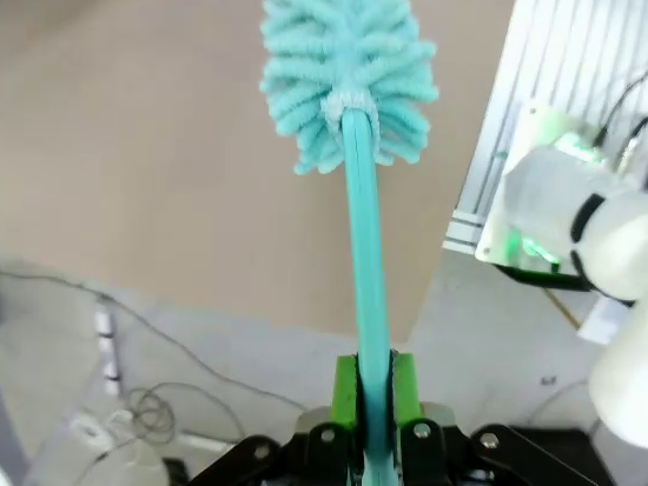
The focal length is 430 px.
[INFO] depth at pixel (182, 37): 376 millimeters
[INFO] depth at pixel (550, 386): 1556 millimeters
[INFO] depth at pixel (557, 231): 428 millimeters
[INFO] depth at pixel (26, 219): 451 millimeters
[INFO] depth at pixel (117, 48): 380 millimeters
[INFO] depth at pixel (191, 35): 376 millimeters
